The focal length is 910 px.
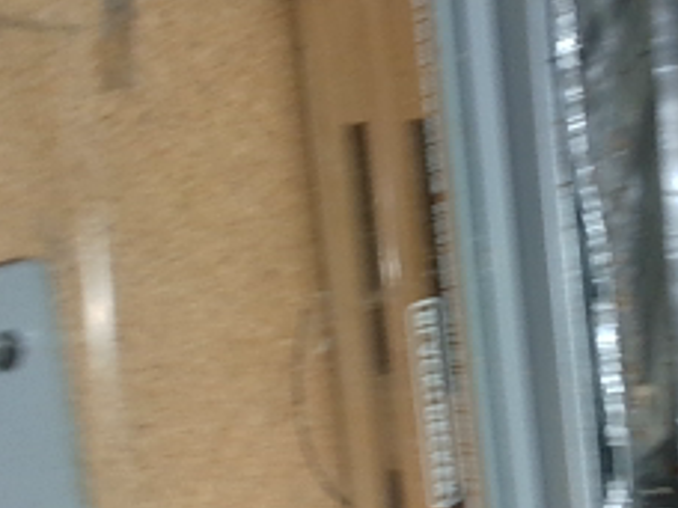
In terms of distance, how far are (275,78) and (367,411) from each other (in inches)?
4.63

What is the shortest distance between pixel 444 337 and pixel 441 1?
94 mm

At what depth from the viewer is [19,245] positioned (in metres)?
0.223

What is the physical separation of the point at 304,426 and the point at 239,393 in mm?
35

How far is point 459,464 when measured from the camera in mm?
266

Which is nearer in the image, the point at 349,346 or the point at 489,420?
the point at 489,420

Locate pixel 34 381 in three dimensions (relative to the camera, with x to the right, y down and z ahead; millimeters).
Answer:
(-51, 21, 155)

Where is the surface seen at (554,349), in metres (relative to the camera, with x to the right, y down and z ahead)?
(0.065, 0.029, 0.276)

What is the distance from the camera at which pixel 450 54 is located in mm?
253

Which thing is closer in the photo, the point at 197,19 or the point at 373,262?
the point at 197,19

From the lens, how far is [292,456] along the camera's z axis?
0.304m

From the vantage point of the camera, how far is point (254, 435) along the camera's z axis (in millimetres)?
290

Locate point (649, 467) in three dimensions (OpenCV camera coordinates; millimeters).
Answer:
(131, 90, 387)

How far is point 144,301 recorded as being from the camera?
254 mm

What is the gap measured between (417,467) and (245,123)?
12.9 cm

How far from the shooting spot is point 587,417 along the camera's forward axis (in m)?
0.282

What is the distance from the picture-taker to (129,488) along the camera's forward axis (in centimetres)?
25.2

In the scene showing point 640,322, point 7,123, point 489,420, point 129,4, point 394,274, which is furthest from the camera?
point 640,322

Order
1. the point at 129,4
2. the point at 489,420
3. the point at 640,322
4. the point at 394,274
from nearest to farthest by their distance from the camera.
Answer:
1. the point at 129,4
2. the point at 489,420
3. the point at 394,274
4. the point at 640,322

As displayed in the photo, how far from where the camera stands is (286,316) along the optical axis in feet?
0.986

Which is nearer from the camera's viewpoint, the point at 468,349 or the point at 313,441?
the point at 468,349

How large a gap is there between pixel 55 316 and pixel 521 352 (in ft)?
0.527

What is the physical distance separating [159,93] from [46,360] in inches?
4.64
